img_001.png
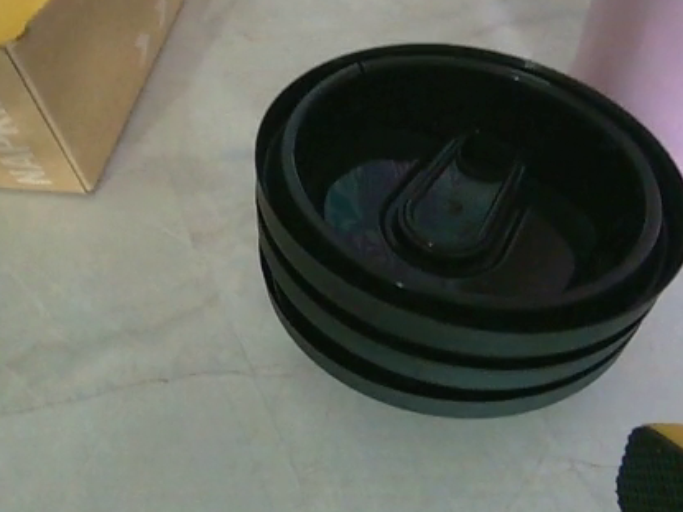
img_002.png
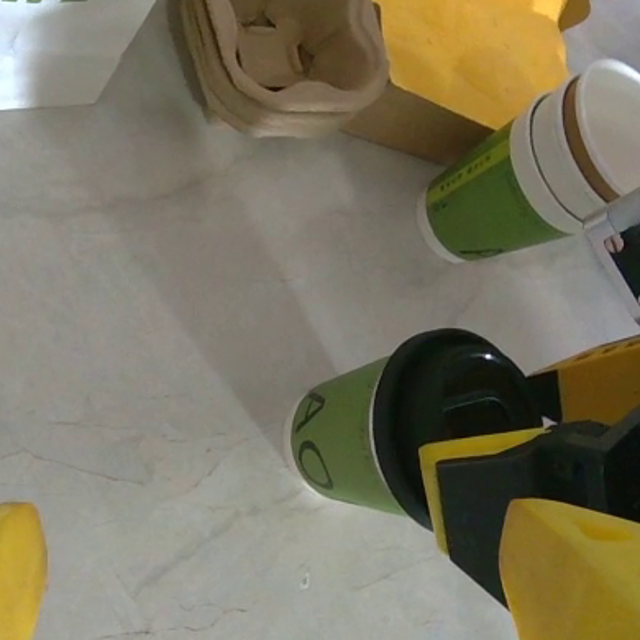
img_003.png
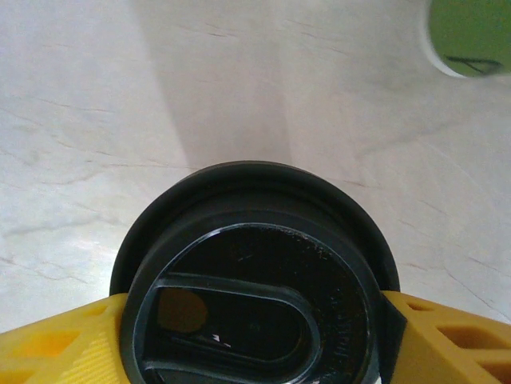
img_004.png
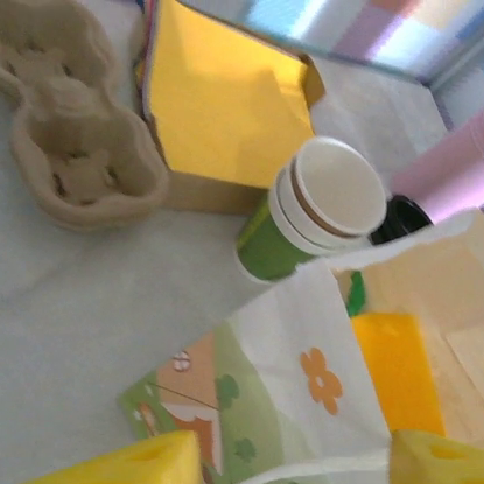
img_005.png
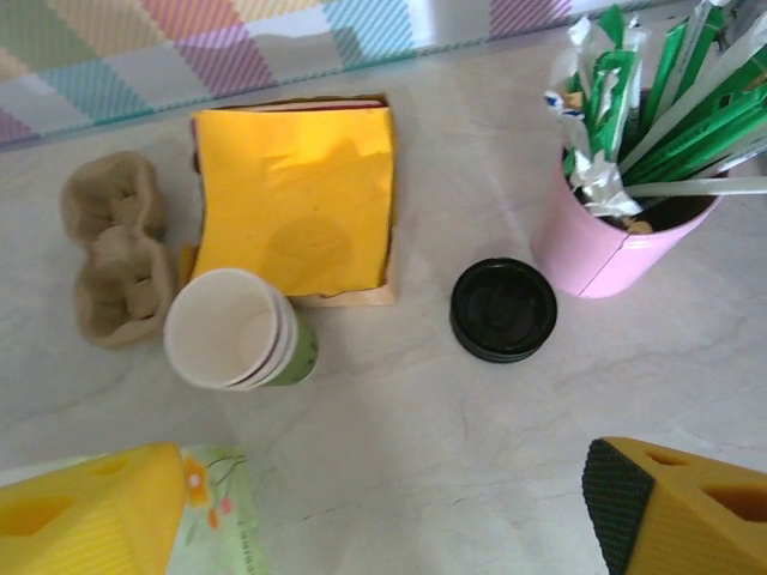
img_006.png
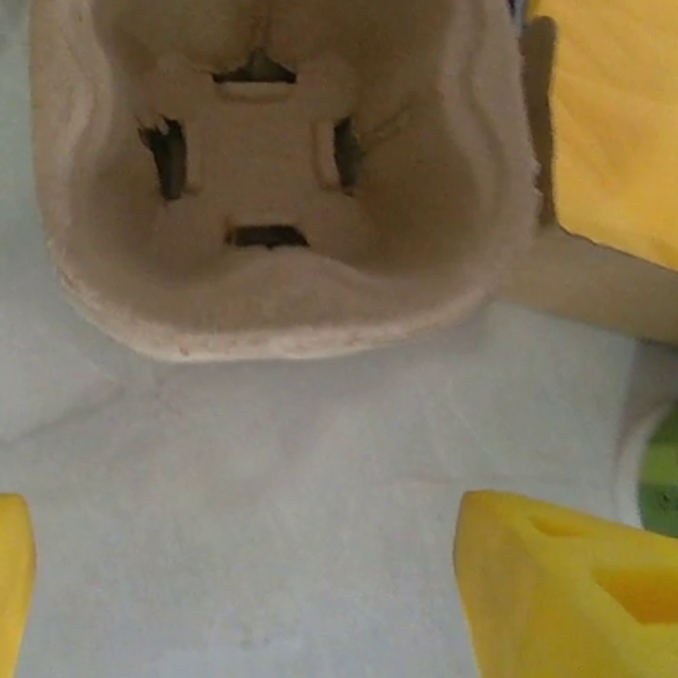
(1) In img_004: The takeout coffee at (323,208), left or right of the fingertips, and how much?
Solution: right 2.5cm
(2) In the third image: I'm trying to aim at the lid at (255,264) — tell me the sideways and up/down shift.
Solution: left 0.0cm, up 2.0cm
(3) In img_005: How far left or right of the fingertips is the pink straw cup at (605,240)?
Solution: right 14.7cm
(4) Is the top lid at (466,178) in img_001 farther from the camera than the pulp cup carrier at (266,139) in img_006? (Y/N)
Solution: N
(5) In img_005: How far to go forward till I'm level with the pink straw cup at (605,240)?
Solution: 22.2cm
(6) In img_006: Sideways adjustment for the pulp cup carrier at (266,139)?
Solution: right 0.7cm
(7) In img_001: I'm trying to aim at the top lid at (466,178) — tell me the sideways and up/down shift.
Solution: right 3.9cm, up 1.3cm
